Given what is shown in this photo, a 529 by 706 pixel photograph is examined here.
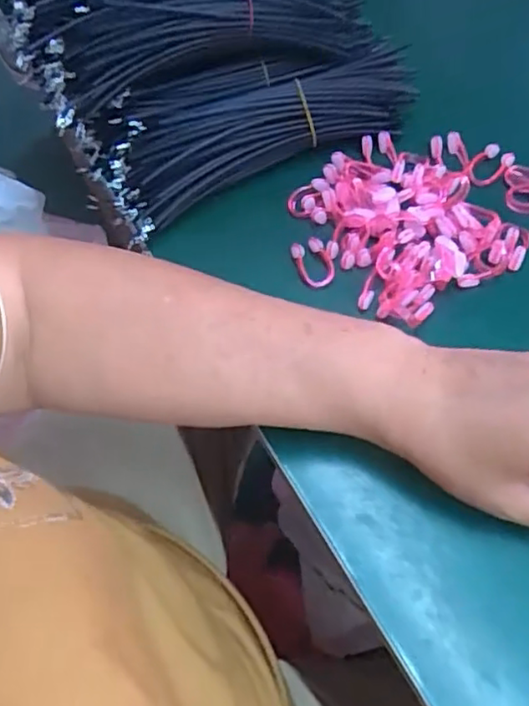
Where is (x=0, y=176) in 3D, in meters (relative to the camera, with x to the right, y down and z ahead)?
(-0.330, -0.221, 0.748)

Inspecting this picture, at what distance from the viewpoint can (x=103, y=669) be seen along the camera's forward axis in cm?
24.7

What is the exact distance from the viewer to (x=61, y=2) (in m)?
0.40

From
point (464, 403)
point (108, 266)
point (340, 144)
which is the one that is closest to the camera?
point (464, 403)

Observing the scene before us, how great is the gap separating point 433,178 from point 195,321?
0.683ft

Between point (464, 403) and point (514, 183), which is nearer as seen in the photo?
point (464, 403)

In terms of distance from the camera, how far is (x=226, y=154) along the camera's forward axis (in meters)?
0.42

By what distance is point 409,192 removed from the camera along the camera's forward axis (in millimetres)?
413

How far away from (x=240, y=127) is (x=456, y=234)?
162mm

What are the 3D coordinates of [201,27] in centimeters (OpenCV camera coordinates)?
(-4.2, -22.0, 39.8)

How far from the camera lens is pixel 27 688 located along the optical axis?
0.22m

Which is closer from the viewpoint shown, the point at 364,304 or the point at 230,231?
the point at 364,304

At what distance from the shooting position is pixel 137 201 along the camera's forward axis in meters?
0.41

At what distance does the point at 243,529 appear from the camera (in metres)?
0.96

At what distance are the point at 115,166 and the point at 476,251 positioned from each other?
0.25 m

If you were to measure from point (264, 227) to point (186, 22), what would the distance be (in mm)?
149

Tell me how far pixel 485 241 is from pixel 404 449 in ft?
0.55

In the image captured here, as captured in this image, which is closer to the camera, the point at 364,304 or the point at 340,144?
the point at 364,304

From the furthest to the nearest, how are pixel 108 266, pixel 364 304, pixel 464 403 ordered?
pixel 364 304 → pixel 108 266 → pixel 464 403

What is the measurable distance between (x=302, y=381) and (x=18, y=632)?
0.16m

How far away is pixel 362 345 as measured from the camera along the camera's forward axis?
317 mm

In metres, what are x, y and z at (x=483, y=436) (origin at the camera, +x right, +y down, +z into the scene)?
(0.100, 0.037, 0.293)

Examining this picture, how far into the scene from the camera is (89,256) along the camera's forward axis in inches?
13.29
